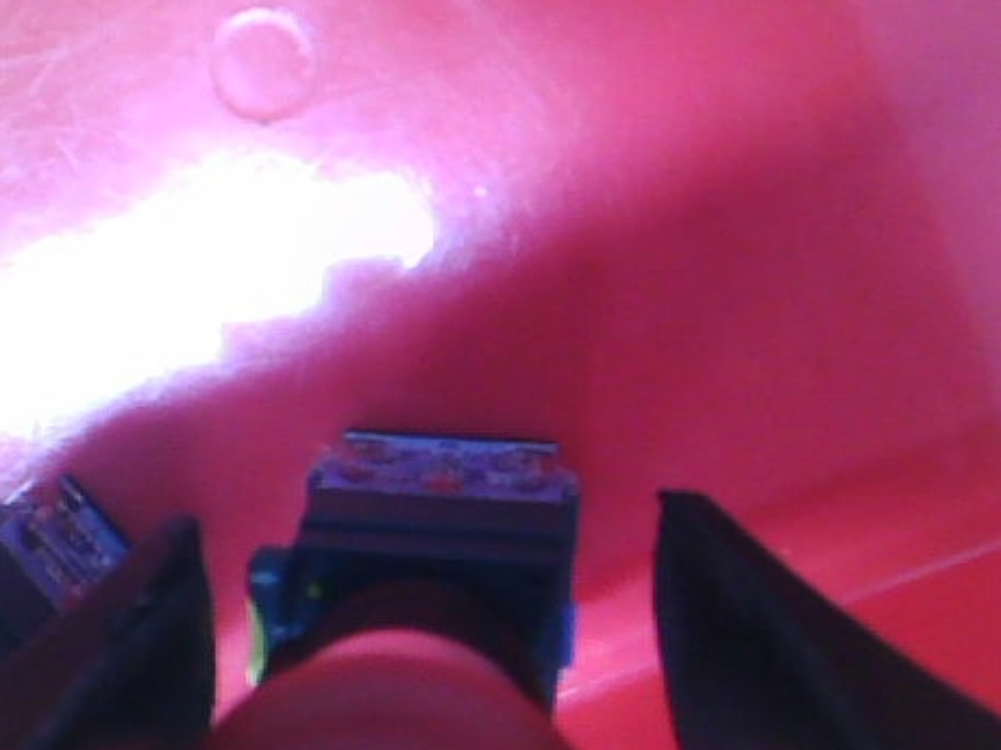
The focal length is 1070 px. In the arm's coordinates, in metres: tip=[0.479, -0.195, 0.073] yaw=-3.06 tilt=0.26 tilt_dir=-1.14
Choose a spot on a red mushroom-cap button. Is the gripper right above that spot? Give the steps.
Red mushroom-cap button: at (397, 722)
Spot straight below the gripper: (449, 590)
Offset right in the picture ≈ -0.002 m
Offset up in the picture ≈ 0.002 m
Picture right, in the arm's axes = (cos(yaw), sin(yaw)) = (cos(-3.06), sin(-3.06)) = (-0.997, -0.082)
Picture up, in the arm's axes = (-sin(yaw), cos(yaw)) = (0.082, -0.997)
Move = offset right * picture right + offset up * picture up = -0.002 * (-0.997, -0.082) + 0.002 * (0.082, -0.997) = (0.002, -0.002) m
Target = tip + move = (0.479, -0.195) + (0.002, -0.002) = (0.481, -0.197) m
Distance to move = sqrt(0.002^2 + (-0.002)^2) = 0.003 m
Lined up (within 0.02 m)? 0.003 < 0.02, so yes
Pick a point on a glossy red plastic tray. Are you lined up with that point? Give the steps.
Glossy red plastic tray: at (601, 85)
Spot straight below the gripper: (449, 590)
Offset right in the picture ≈ 0.020 m
Offset up in the picture ≈ 0.057 m
Picture right, in the arm's axes = (cos(yaw), sin(yaw)) = (cos(-3.06), sin(-3.06)) = (-0.997, -0.082)
Picture up, in the arm's axes = (-sin(yaw), cos(yaw)) = (0.082, -0.997)
Move = offset right * picture right + offset up * picture up = 0.020 * (-0.997, -0.082) + 0.057 * (0.082, -0.997) = (-0.015, -0.058) m
Target = tip + move = (0.479, -0.195) + (-0.015, -0.058) = (0.464, -0.253) m
Distance to move = sqrt((-0.015)^2 + (-0.058)^2) = 0.060 m
Lined up (within 0.02 m)? 0.060 >= 0.02, so no
